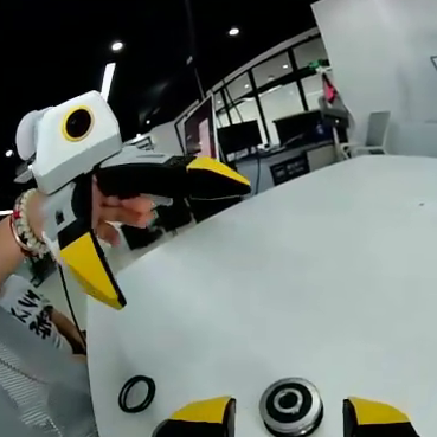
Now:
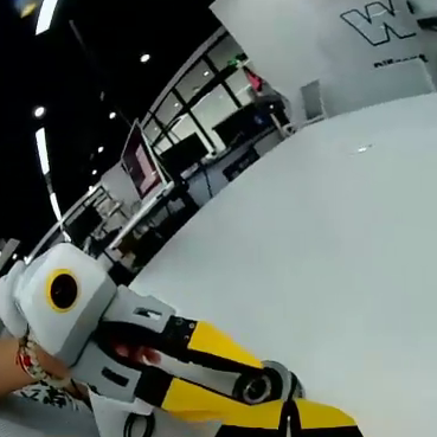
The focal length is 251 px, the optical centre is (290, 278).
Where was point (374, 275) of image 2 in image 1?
[396, 331]
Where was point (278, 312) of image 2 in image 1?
[305, 334]
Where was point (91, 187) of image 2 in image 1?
[139, 135]
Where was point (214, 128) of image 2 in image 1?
[275, 121]
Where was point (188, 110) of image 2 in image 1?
[256, 95]
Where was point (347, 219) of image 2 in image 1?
[386, 271]
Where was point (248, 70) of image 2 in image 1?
[326, 78]
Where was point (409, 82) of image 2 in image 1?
out of view
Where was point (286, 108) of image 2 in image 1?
[349, 127]
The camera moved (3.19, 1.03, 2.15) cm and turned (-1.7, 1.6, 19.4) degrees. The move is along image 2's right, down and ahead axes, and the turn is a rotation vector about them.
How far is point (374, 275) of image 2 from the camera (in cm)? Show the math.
In image 1: (396, 331)
Lens distortion: too large to triangulate
Depth by eye: about 18.0 cm
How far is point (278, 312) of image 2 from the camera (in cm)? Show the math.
In image 1: (305, 334)
Lens distortion: small
With the camera's turn undone = (305, 334) rotated by (1.7, -1.6, -19.4) degrees = (314, 319)
Shift in x = 314 - 278 = 36 px
Pixels from centre = 314 - 290 = 24 px
Depth = (focal length * move right - pixels from centre * move ahead) / shift = (251 * 3.19 - 24 * 2.15) / 36 = (800.69 - 51.6) / 36 = 749.09 / 36 = 20.8 cm
